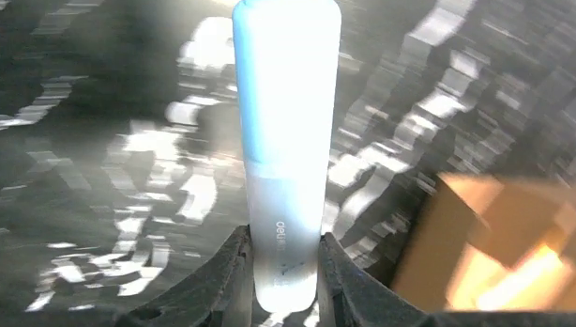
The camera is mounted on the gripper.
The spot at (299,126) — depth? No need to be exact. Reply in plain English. The spot at (299,126) appears at a camera distance of 10 centimetres.
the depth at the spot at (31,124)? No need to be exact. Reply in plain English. Along the camera's viewing axis, the spot at (31,124) is 16 centimetres out.
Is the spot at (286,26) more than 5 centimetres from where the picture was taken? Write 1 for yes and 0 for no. 1
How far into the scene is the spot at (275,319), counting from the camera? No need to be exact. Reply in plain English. The depth at the spot at (275,319) is 27 centimetres.
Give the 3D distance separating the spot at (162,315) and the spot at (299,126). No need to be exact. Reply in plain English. From the spot at (162,315) to the spot at (299,126) it is 5 centimetres.
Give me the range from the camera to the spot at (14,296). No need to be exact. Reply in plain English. The depth of the spot at (14,296) is 18 centimetres.
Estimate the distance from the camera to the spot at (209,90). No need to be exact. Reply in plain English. The distance between the camera and the spot at (209,90) comes out to 18 centimetres.
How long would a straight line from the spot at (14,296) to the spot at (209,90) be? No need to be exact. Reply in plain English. The real-world distance between the spot at (14,296) and the spot at (209,90) is approximately 13 centimetres.
